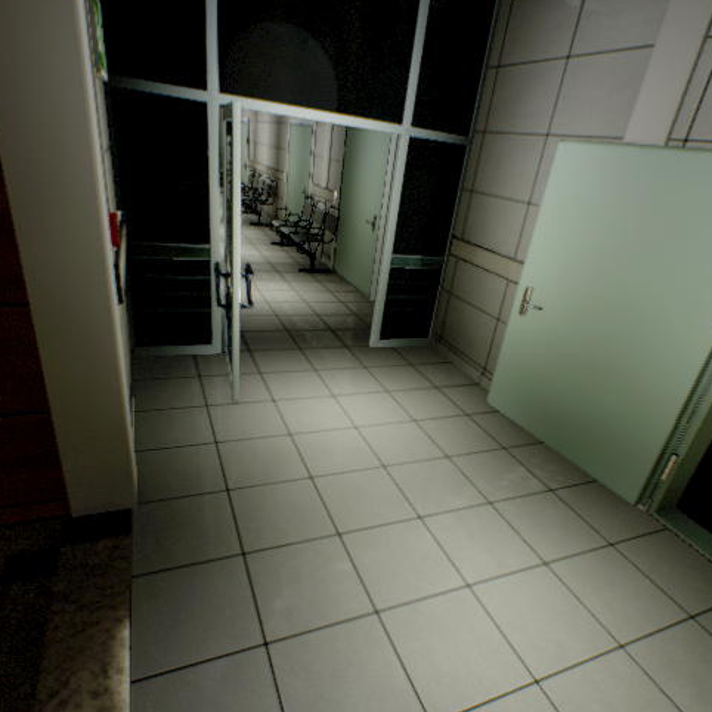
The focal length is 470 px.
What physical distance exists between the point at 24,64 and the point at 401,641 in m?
2.54

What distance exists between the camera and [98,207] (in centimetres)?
191

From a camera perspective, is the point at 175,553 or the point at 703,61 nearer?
the point at 175,553

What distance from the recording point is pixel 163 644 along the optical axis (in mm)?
1802

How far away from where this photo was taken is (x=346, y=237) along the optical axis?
7415 millimetres

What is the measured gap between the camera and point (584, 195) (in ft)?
10.3

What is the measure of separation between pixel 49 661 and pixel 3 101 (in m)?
1.98

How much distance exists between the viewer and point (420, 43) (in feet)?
13.2

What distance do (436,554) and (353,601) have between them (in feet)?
1.79

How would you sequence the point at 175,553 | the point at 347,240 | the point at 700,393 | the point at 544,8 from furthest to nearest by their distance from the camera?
1. the point at 347,240
2. the point at 544,8
3. the point at 700,393
4. the point at 175,553

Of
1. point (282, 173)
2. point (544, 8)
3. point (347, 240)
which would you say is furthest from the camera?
point (282, 173)

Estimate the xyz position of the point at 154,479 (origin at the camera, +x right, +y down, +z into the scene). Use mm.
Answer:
(-1158, 720, 2705)

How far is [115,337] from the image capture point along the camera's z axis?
2.12 meters

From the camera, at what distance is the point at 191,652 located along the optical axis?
1.79 meters

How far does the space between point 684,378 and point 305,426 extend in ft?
7.89

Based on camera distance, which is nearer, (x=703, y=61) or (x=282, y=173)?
(x=703, y=61)

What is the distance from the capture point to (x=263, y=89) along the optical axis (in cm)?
376

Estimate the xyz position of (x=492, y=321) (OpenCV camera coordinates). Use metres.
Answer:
(1.25, -0.30, 4.31)

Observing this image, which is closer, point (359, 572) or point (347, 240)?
point (359, 572)

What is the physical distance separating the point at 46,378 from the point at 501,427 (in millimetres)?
3054

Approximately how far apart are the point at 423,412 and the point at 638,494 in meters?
1.61

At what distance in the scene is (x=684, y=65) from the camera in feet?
8.95

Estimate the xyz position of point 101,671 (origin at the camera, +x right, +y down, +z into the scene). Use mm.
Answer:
(-942, 1172, 1683)
